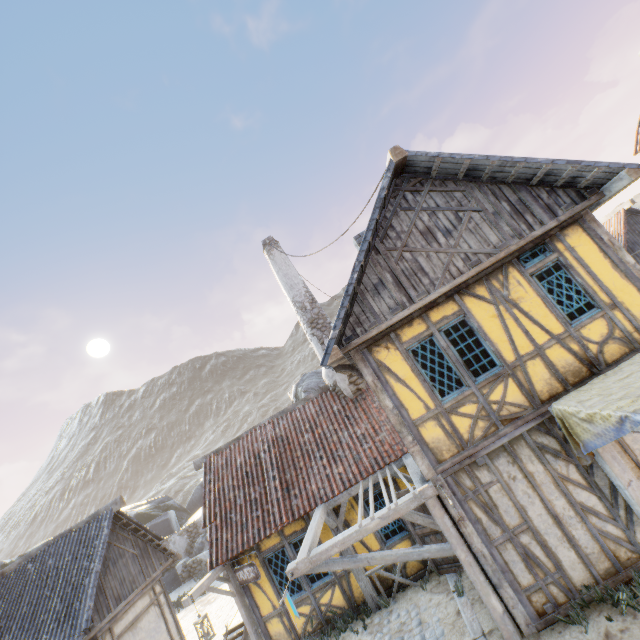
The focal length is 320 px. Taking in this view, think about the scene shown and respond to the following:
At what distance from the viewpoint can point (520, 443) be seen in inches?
244

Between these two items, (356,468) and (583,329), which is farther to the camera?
(356,468)

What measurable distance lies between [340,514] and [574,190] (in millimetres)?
9691

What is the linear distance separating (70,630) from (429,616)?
32.0 ft

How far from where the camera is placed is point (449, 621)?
6.86 metres

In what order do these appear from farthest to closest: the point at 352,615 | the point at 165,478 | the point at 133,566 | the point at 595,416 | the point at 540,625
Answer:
the point at 165,478 → the point at 133,566 → the point at 352,615 → the point at 540,625 → the point at 595,416

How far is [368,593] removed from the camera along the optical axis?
8484 mm

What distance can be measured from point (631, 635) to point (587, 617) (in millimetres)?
661

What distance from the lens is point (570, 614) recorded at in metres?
5.40

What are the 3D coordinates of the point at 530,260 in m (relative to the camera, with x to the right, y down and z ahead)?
(4.45, -1.26, 6.77)

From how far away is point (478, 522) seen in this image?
6039 mm

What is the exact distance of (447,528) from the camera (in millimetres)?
6109

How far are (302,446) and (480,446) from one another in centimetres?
612

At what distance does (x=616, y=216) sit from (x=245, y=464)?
855 inches

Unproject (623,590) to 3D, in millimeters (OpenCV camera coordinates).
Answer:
(4998, 4454, 5270)

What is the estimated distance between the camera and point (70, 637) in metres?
8.79

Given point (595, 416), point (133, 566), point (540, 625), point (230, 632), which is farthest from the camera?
point (133, 566)

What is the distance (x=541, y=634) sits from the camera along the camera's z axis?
18.3 feet

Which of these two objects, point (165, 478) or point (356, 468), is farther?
point (165, 478)

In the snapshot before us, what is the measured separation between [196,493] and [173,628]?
2262 centimetres

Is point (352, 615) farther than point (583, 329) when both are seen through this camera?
Yes

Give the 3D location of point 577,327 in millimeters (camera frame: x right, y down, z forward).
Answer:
(5139, 150, 6387)

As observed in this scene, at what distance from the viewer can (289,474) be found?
10188mm
